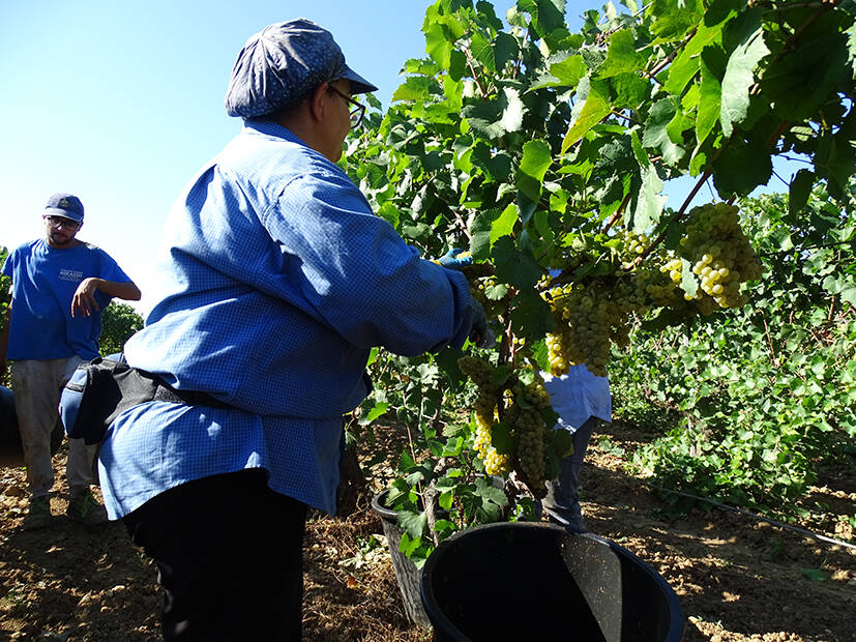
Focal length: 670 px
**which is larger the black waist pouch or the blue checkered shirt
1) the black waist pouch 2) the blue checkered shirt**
2

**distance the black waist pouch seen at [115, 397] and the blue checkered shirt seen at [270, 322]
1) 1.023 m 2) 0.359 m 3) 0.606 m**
2

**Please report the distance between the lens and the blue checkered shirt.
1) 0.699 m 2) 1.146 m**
2

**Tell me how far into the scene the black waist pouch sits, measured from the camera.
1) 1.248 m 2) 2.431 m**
1

